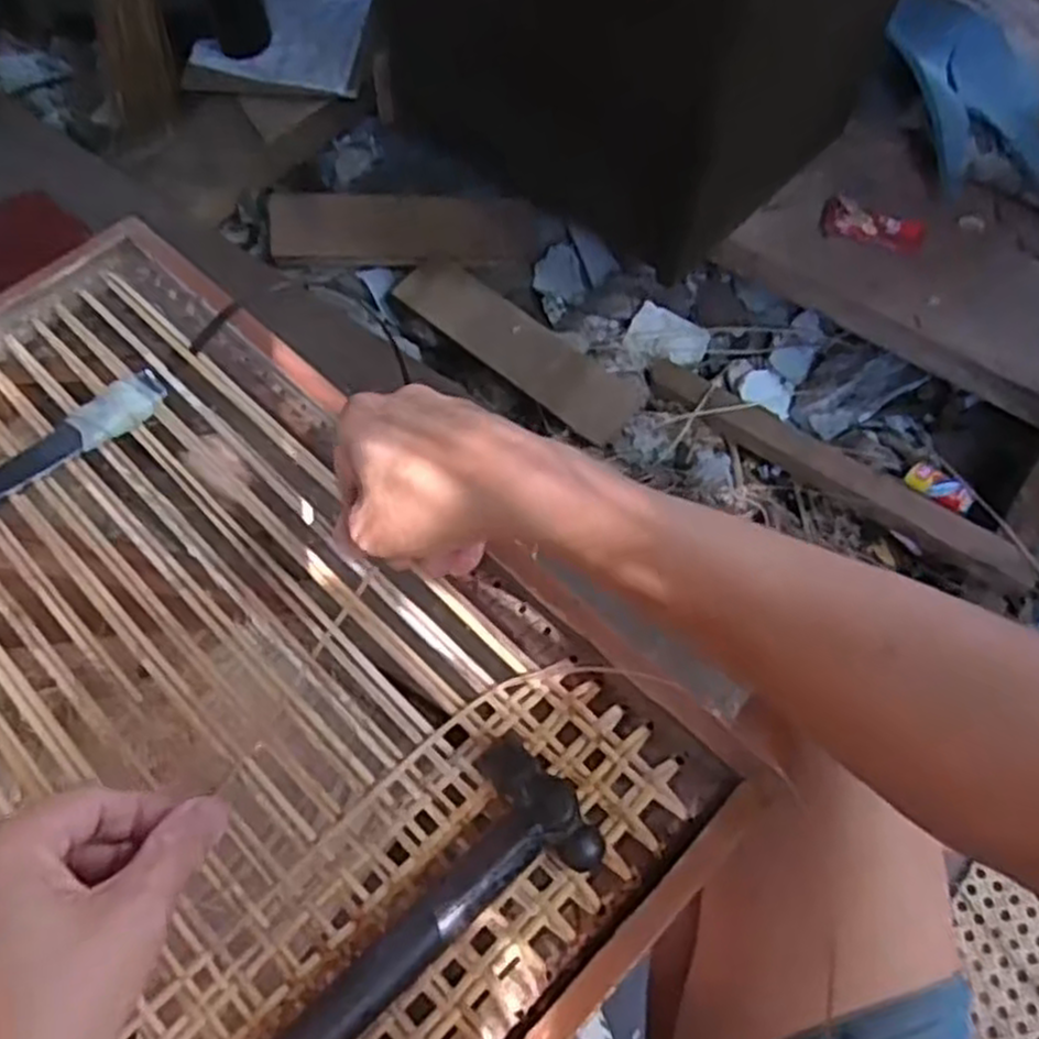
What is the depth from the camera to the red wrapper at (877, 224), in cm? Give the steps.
Edges: (821, 214), (925, 233)
True size parallel to the image plane ≈ 14.9 cm
Size in pixels = sqrt((925 - 821)^2 + (233 - 214)^2) = 106 px
Focal length ≈ 850 px
Distance = focal length * true size / size in pixels = 850 * 14.9 / 106 = 119.5 cm
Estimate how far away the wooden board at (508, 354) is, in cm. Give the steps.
Edges: (415, 267), (627, 424)
True size parallel to the image plane ≈ 37.5 cm
Size in pixels = sqrt((627 - 415)^2 + (424 - 267)^2) = 264 px
Distance = focal length * true size / size in pixels = 850 * 37.5 / 264 = 120.7 cm
